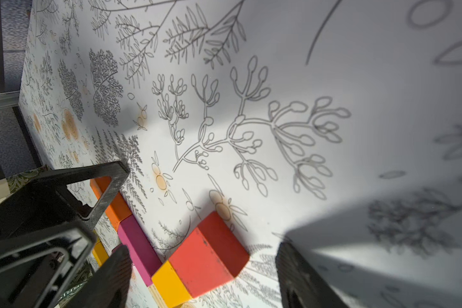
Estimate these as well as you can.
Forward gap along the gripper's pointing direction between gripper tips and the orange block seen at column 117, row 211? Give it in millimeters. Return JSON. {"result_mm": 94}
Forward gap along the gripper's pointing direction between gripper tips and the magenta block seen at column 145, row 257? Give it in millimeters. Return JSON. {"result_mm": 65}
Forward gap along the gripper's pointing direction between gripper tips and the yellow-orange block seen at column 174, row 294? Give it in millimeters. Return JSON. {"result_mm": 30}
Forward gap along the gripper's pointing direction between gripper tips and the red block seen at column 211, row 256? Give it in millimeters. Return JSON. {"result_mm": 11}
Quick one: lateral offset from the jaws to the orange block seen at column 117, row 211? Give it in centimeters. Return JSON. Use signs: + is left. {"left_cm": 8.5}
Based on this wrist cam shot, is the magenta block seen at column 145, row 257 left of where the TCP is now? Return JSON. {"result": true}
